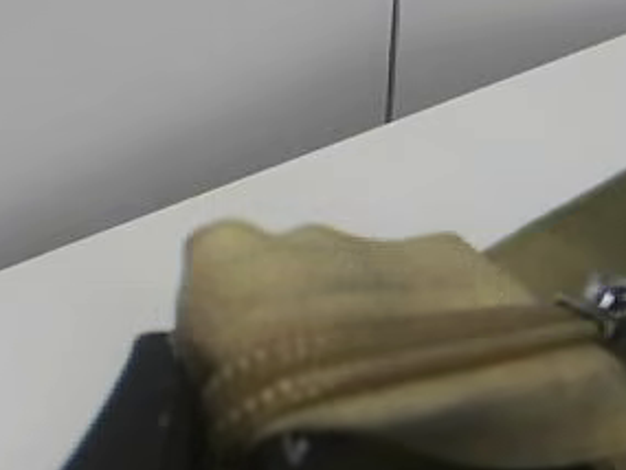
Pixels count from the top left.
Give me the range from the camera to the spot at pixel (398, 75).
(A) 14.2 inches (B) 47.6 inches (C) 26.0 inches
C

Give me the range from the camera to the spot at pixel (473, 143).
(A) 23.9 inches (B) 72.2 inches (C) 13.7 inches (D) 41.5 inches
A

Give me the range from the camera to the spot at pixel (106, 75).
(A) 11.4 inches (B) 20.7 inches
B

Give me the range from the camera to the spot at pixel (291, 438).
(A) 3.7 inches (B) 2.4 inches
A

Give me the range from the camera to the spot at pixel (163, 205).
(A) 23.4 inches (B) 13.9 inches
A

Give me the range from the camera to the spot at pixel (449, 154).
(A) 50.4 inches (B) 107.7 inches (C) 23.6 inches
C

